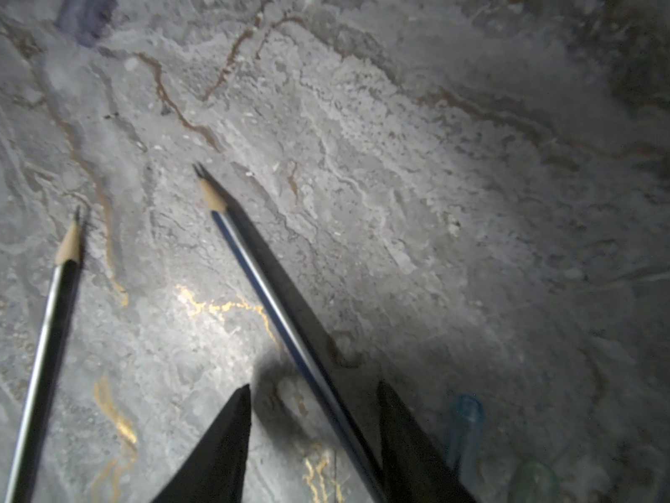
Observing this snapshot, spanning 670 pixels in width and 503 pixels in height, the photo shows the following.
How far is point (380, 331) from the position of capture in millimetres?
98

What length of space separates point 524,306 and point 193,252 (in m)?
0.115

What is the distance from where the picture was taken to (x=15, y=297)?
102 mm

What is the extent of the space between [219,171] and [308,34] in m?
0.054

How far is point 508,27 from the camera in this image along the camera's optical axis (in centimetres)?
9.4

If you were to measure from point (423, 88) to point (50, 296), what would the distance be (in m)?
0.152

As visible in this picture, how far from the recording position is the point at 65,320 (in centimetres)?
10.1

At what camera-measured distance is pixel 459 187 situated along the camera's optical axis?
96 millimetres

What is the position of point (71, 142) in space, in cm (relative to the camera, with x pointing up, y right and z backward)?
(3.8, -10.0, -9.9)

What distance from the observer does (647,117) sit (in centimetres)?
9.4

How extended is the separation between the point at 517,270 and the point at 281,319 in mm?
80

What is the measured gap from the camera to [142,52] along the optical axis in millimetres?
97

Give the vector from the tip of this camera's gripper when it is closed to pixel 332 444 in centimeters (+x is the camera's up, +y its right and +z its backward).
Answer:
(-1.4, 0.5, -0.5)

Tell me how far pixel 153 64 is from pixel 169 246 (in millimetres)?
62

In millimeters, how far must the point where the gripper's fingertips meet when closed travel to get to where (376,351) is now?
27

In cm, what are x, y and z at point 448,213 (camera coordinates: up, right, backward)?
(1.2, 3.7, -9.7)

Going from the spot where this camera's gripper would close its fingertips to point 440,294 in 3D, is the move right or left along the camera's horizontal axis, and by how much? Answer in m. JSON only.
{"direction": "right", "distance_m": 0.041}

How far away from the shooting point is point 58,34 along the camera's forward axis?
0.320 ft

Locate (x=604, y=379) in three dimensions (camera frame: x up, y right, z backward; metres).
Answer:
(-0.038, 0.086, -0.097)

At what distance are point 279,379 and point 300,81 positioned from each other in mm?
98

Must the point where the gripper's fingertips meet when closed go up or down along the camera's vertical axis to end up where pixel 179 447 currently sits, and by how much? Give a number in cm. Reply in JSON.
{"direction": "down", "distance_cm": 1.9}

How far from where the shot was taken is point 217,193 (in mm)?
98
